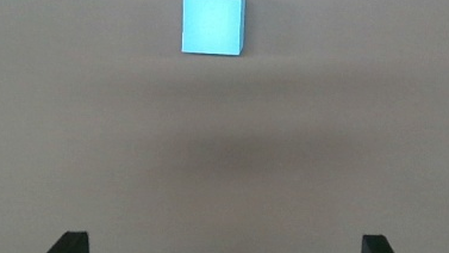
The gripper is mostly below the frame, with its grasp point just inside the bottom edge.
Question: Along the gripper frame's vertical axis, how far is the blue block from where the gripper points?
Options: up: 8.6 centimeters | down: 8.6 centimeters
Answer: up: 8.6 centimeters

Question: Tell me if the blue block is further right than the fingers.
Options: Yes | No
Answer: No

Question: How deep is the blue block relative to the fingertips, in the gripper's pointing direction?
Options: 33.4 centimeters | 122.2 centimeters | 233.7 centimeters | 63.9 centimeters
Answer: 33.4 centimeters

